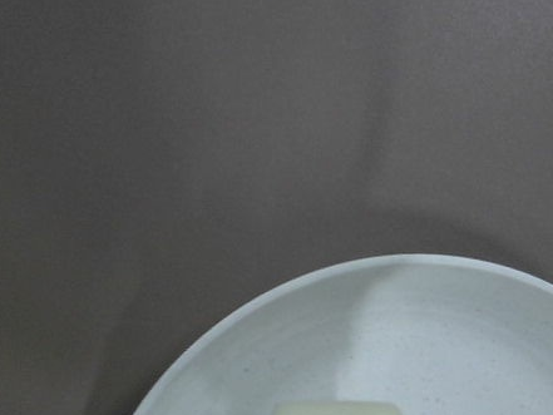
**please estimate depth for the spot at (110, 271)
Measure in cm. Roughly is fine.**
20 cm

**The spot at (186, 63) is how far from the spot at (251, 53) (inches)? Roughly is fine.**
1 in

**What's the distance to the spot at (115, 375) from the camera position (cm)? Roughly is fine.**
20 cm

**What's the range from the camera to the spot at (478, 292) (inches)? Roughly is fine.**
7 in

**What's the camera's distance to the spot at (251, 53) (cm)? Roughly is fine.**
21 cm

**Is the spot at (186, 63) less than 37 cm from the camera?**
yes

